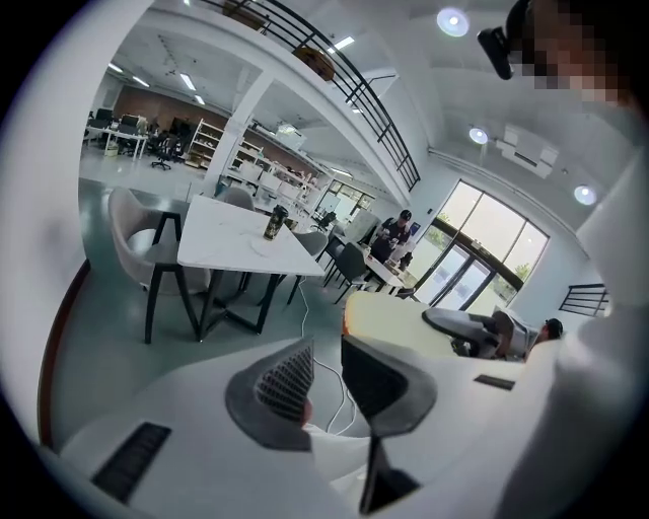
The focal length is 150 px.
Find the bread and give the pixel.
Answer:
[402,317]

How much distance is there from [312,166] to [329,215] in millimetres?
2996

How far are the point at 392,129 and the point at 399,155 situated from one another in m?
0.782

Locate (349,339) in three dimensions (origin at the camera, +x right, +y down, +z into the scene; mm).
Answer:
(17, 55, 100)

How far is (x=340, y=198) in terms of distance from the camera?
5.991 meters

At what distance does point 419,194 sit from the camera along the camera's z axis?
4.419m

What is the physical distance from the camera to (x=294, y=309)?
152.1 cm

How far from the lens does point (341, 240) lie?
212.5 cm

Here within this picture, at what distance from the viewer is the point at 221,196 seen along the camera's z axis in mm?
1083

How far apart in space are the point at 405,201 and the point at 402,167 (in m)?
1.128

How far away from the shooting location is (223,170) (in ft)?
6.235

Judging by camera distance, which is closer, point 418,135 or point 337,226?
point 337,226

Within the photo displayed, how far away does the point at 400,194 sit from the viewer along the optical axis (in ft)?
13.916

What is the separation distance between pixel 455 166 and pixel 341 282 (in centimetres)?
532.8

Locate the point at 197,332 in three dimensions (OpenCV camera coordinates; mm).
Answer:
(-787, 444, 731)

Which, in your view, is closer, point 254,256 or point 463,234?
point 254,256

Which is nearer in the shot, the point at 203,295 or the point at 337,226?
the point at 203,295

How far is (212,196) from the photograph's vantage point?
197.2 cm
